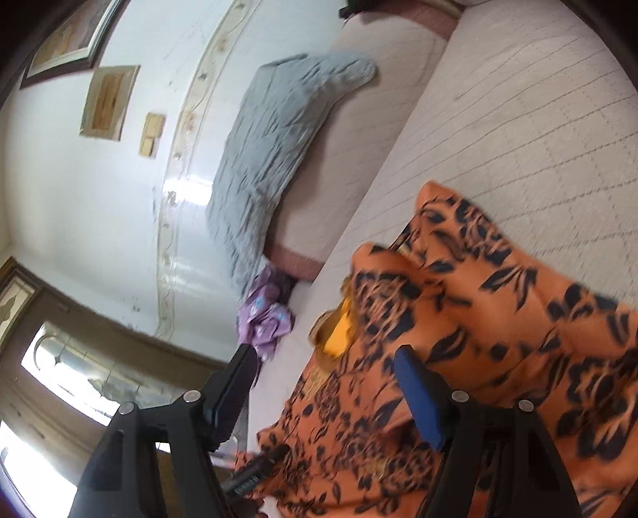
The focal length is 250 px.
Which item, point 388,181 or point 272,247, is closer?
point 388,181

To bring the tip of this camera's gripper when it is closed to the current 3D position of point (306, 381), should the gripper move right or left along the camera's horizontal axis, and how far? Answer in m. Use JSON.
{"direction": "left", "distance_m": 0.029}

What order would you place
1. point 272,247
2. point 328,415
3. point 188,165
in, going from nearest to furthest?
point 328,415 < point 272,247 < point 188,165

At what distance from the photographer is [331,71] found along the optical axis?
328mm

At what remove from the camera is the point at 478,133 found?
7.20 inches

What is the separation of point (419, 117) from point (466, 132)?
0.546 ft

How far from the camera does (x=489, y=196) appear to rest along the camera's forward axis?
0.165 m

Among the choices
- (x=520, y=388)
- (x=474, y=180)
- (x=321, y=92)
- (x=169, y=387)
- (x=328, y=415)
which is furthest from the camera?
(x=169, y=387)

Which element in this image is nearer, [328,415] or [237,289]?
[328,415]

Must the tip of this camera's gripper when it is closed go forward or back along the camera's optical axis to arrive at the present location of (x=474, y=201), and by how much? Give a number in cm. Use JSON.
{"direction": "forward", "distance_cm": 5.2}

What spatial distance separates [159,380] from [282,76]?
4.448ft

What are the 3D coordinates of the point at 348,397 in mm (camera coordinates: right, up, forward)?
(28, -131, 254)

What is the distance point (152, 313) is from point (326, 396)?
4.321 feet

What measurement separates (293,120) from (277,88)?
8.6 centimetres

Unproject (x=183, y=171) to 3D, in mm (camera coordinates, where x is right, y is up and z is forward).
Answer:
(-507, 397, 723)

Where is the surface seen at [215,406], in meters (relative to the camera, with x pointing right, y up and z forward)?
(-0.037, -0.043, 0.070)

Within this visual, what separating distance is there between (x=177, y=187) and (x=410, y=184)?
0.838 meters

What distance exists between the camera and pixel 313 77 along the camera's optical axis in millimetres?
335

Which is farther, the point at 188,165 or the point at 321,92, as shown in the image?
the point at 188,165

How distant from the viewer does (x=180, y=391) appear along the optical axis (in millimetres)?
1011

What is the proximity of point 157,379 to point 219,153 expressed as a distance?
1.112 metres

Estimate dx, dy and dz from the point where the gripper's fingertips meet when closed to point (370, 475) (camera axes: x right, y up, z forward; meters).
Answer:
(0.043, -0.145, 0.043)

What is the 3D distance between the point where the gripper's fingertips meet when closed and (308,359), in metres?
0.331

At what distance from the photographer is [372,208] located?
1.300ft

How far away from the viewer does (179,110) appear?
57.9 cm

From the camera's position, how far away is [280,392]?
0.526m

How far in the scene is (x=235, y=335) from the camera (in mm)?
1287
